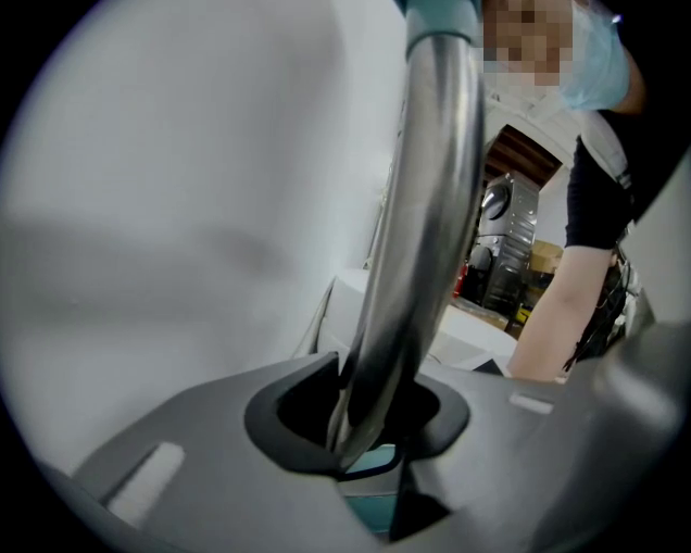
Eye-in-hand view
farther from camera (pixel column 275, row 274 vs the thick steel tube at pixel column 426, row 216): Pixel column 275, row 274.
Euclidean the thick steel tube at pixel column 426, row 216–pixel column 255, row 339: 17.5 cm.
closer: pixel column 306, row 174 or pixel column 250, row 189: Pixel column 250, row 189.
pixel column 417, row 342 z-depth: 6.5 cm.
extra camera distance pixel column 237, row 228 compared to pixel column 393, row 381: 2.4 cm.
